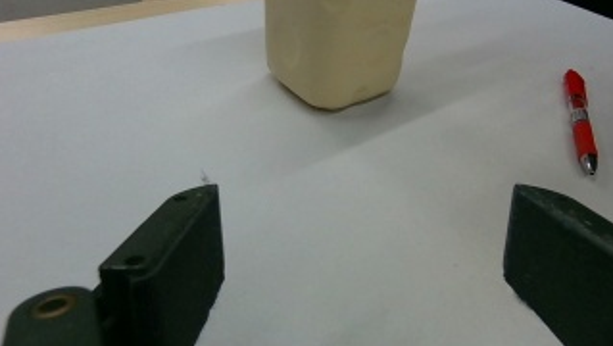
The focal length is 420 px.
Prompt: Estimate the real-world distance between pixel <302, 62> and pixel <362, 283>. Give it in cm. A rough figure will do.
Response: Approx. 15 centimeters.

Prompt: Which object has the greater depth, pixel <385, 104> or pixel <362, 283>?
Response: Pixel <385, 104>.

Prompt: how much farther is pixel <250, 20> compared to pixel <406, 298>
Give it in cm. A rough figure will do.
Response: Approx. 23 centimeters.

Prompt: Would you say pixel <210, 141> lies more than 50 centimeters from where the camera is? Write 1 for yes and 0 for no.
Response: 0

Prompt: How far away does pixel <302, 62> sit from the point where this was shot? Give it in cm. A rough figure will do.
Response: Approx. 28 centimeters.

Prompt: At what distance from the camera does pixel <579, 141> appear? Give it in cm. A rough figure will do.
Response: Approx. 28 centimeters.

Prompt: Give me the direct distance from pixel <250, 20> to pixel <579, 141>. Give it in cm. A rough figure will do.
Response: Approx. 32 centimeters.

